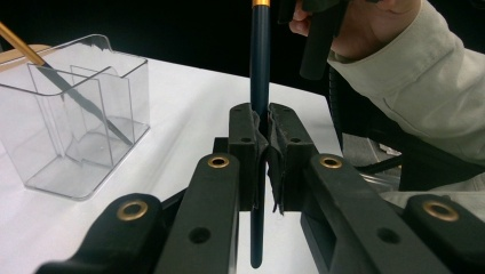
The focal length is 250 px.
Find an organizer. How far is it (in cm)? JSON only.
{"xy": [74, 123], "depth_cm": 17.5}
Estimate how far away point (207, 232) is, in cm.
5.4
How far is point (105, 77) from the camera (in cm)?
19.5
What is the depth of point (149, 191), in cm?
23.4
